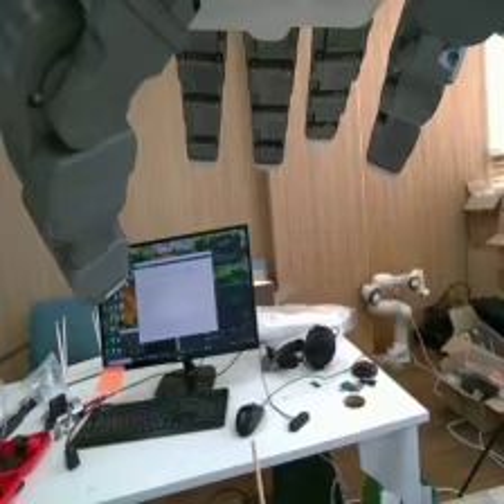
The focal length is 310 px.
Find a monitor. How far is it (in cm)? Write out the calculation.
Location: (187, 298)
Opposite edges: (100, 307), (252, 293)
Size in the image = √((252 - 100)² + (307 - 293)²) = 153 px
True size ≈ 53.6 cm
Depth = focal length · true size / size in the image = 310 · 53.6 / 153 = 108.6 cm
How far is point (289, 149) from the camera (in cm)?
265.5
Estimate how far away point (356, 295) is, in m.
2.796
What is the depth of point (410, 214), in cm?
292.2
